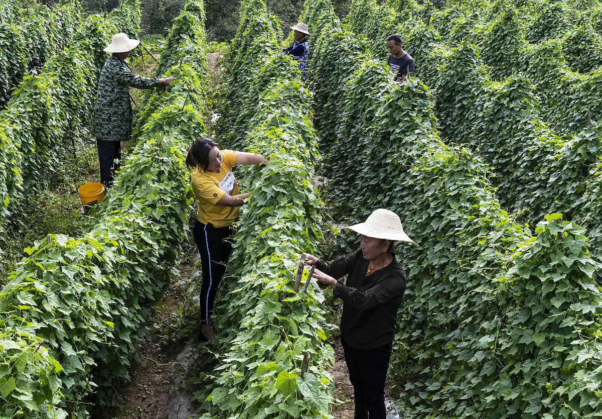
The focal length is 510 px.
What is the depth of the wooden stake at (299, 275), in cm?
329.9
